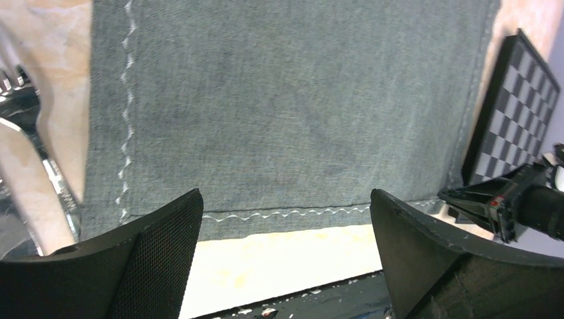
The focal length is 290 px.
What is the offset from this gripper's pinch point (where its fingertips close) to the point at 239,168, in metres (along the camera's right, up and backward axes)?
(-0.040, 0.012, -0.094)

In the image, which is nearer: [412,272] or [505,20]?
[412,272]

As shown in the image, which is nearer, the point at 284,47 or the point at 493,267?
the point at 493,267

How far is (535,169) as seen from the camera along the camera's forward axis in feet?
1.22

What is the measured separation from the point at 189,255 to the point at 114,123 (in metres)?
0.11

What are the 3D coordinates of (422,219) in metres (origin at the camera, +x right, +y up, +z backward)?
(0.048, -0.021, -0.101)

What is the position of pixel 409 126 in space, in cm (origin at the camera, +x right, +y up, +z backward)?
(15.6, 4.2, -36.5)

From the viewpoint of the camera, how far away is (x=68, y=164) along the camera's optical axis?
175 mm

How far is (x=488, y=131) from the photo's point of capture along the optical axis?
1.493 ft

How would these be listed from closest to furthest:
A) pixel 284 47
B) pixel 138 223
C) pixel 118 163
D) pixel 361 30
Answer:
pixel 138 223
pixel 118 163
pixel 284 47
pixel 361 30

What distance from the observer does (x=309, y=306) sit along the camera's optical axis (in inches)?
13.23

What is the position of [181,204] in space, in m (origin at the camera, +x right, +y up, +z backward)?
(-0.044, -0.019, -0.120)

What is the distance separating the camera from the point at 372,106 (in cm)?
31.8

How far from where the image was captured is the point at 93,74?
17.2 cm

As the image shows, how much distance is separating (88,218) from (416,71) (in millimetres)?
360

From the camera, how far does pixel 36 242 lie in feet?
0.57

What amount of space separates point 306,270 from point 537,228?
11.58 inches

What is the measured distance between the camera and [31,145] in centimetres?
16.4

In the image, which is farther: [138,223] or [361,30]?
[361,30]

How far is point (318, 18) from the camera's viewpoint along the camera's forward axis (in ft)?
0.83

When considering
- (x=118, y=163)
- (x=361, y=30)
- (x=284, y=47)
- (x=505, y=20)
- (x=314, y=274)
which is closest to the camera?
(x=118, y=163)

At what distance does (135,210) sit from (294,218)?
5.79 inches

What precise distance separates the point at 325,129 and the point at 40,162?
8.73 inches

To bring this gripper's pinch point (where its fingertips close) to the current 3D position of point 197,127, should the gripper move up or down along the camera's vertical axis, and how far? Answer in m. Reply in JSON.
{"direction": "up", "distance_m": 0.043}

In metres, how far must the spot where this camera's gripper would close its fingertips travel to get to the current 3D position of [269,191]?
0.12

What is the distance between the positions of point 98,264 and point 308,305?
314 mm

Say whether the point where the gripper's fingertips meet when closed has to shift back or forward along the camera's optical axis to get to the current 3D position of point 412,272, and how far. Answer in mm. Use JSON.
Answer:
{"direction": "back", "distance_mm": 51}
